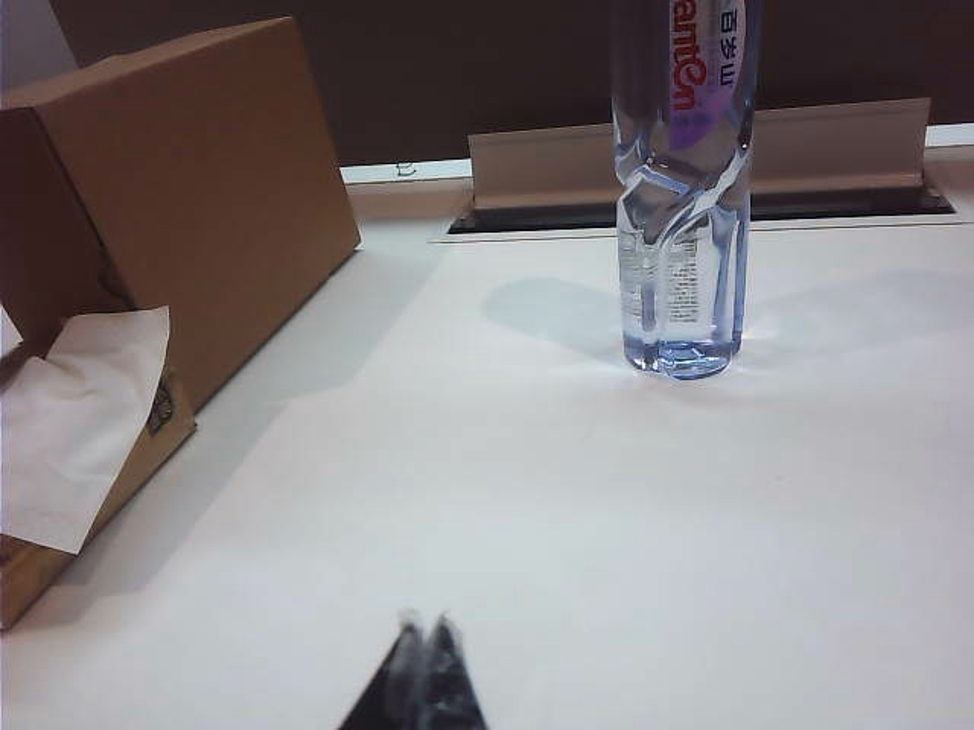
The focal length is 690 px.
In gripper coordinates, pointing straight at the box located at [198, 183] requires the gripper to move down.
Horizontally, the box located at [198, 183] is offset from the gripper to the left.
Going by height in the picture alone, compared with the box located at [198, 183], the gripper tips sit lower.
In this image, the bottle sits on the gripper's right.
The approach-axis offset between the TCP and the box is 31.7 centimeters.
